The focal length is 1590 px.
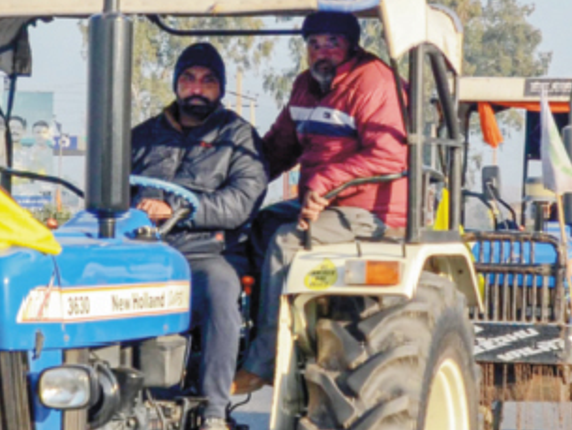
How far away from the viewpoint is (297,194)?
704cm

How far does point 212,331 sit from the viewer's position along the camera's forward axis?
20.1ft

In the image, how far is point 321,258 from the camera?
244 inches

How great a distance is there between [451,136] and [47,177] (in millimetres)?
1944

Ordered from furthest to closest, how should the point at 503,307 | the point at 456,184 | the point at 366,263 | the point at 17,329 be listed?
the point at 503,307, the point at 456,184, the point at 366,263, the point at 17,329

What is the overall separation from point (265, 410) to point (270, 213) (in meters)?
6.98

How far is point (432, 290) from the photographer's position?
647 centimetres

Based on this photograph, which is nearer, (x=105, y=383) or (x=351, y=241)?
(x=105, y=383)

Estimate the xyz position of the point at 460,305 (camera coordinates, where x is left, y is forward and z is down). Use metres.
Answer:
(-0.73, 6.78, 0.38)

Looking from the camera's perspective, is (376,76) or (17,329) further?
(376,76)

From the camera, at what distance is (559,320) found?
33.7 ft

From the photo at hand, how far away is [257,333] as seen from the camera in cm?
640

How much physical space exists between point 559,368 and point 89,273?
5271 mm

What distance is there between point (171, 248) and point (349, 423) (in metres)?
0.95

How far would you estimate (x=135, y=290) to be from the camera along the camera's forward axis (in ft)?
18.8

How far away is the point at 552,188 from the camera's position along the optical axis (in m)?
10.5

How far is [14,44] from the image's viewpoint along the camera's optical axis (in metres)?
6.85

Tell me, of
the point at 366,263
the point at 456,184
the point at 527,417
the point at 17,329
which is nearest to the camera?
the point at 17,329

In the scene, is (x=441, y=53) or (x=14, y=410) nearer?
(x=14, y=410)

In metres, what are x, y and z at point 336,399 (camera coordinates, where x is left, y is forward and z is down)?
(-0.18, 5.89, 0.67)

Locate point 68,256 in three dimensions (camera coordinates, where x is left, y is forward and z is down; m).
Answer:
(0.74, 5.43, 0.14)

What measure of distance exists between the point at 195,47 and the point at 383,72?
79cm

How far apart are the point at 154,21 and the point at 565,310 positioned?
457 cm
